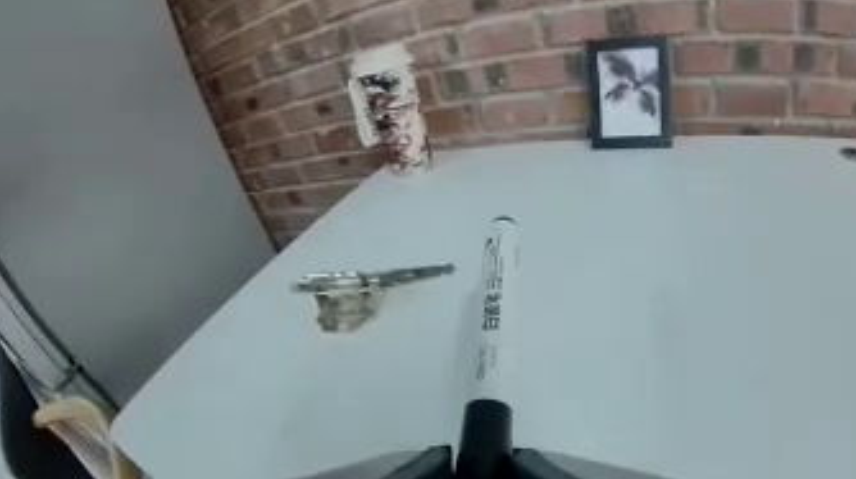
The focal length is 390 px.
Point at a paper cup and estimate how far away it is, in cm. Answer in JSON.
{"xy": [390, 108], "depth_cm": 50.3}
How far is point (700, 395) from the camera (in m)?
0.194
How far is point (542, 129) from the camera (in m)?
0.572
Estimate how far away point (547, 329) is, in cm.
26.3
